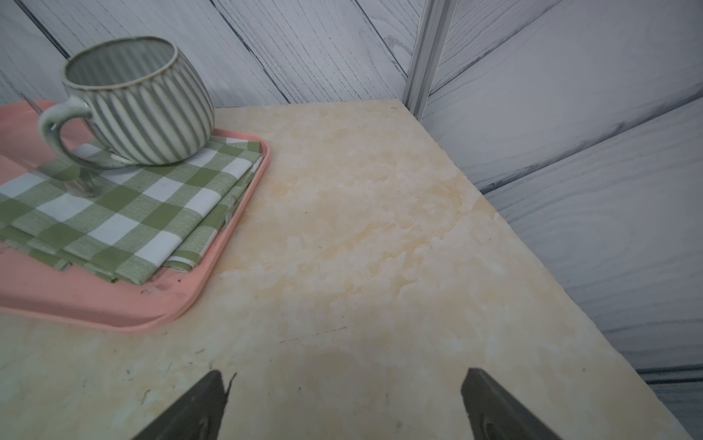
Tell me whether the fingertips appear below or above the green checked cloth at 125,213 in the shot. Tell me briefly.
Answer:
In the shot, the fingertips are below the green checked cloth at 125,213.
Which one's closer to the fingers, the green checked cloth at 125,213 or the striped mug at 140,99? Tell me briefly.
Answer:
The green checked cloth.
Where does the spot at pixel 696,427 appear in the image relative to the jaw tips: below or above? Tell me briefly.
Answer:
The spot at pixel 696,427 appears below the jaw tips in the image.
